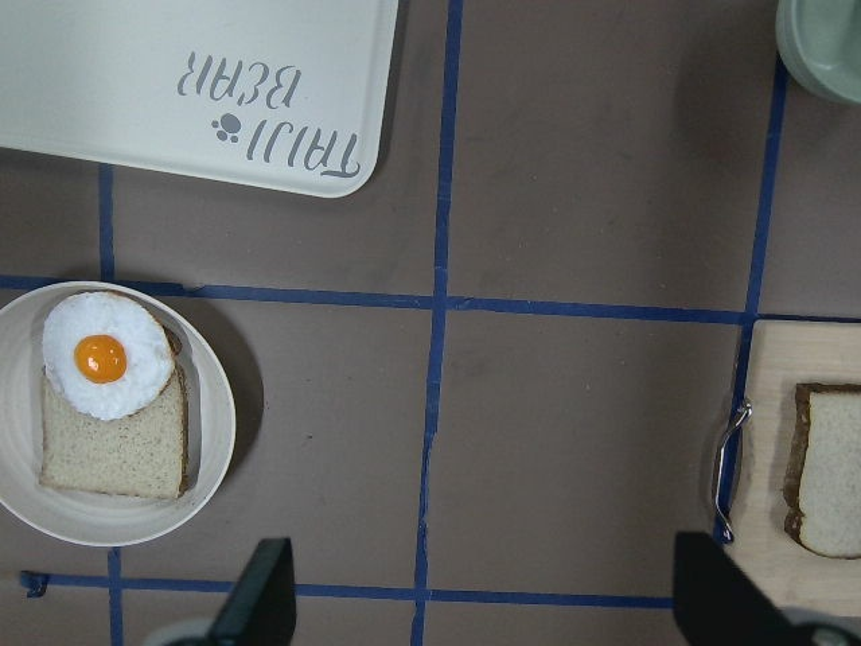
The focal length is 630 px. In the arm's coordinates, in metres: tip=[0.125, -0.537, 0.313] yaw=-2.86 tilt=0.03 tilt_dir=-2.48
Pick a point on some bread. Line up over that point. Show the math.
Bread: at (824, 471)
Going straight down, the gripper lands at: (439, 357)
Gap right in the picture ≈ 0.288 m
Gap up in the picture ≈ -0.092 m
Picture right, in the arm's axes = (cos(yaw), sin(yaw)) = (cos(-2.86), sin(-2.86)) = (-0.961, -0.278)
Picture up, in the arm's axes = (-sin(yaw), cos(yaw)) = (0.278, -0.961)
Move = gap right * picture right + gap up * picture up = 0.288 * (-0.961, -0.278) + (-0.092) * (0.278, -0.961) = (-0.302, 0.008) m
Goal = tip + move = (0.125, -0.537) + (-0.302, 0.008) = (-0.177, -0.529) m
Length of the move = sqrt((-0.302)^2 + 0.008^2) = 0.302 m
Lined up already (within 0.02 m)? 0.302 >= 0.02, so no
